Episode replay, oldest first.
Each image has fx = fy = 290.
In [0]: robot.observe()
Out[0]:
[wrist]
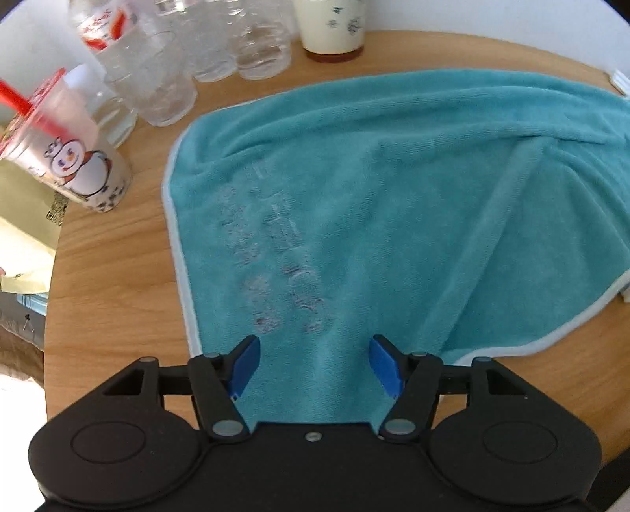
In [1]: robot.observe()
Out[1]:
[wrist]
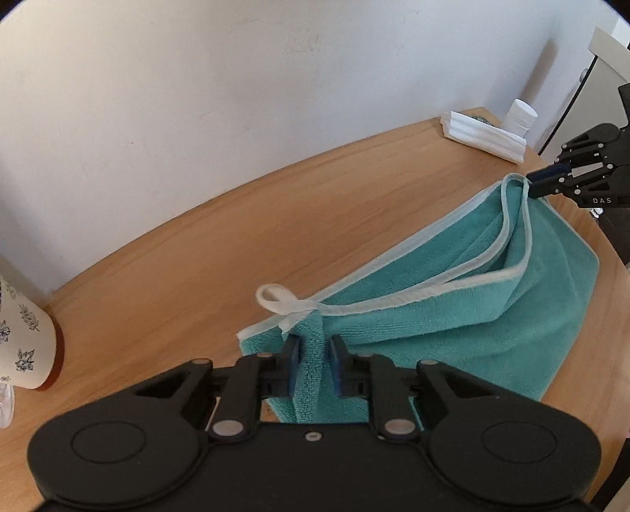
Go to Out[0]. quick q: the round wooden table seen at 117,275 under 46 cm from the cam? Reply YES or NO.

YES

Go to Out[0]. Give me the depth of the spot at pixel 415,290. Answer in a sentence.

The spot at pixel 415,290 is at a depth of 17.0 cm.

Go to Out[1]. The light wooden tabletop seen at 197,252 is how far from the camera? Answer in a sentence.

The z-distance from the camera to the light wooden tabletop seen at 197,252 is 22.5 cm.

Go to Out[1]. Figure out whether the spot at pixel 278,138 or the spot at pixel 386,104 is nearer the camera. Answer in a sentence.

Looking at the spot at pixel 386,104 and the spot at pixel 278,138, what sits nearer the lens is the spot at pixel 278,138.

